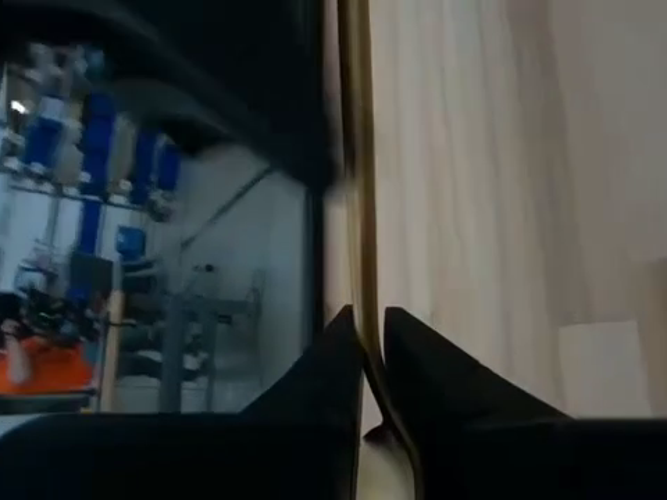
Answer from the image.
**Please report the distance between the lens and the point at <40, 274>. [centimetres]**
roughly 358.0cm

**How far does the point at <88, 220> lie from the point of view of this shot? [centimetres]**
roughly 383.4cm

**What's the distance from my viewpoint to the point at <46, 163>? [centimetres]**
roughly 377.3cm

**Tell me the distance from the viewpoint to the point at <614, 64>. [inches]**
roughly 9.3in

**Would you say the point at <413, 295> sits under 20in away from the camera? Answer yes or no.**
yes

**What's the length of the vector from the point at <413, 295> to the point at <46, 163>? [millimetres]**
roughly 4282mm

